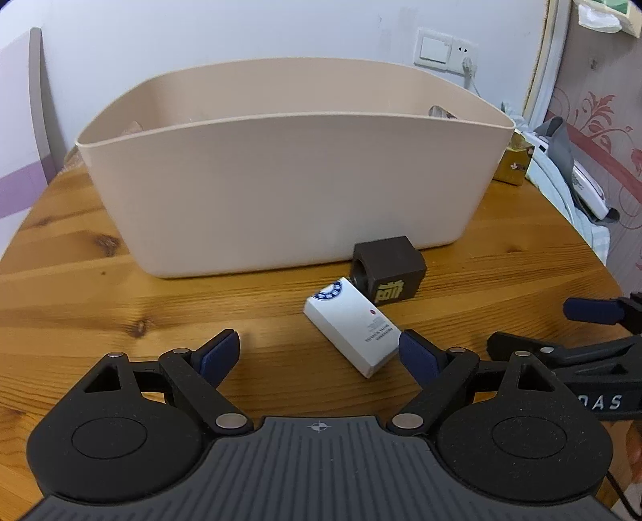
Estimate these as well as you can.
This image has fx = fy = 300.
Prompt: The beige plastic bin at pixel (289, 184) or the round wooden table at pixel (120, 297): which one is farther away from the camera?
Response: The round wooden table.

Prompt: Give me the depth of the small white box at pixel (350, 326). Round it. Spell it out.
Response: Seventeen centimetres.

Prompt: Length of the straight line joining the round wooden table at pixel (120, 297) and the dark brown cube at pixel (388, 273)? Round it. Spell it out.
Response: Twenty centimetres.

Prompt: What distance separates the dark brown cube at pixel (388, 273) from the camera? Round it. Spell it out.
Response: Eighteen centimetres.

Prompt: Out of the point at (142, 280) and the point at (306, 373), which one is the farther away?
Response: The point at (142, 280).

Prompt: Of the point at (351, 18) and the point at (370, 315), which lies nearer to the camera?
Response: The point at (370, 315).

Prompt: Of the point at (278, 419) and the point at (274, 165), is the latter farther from the camera?
Response: Yes.

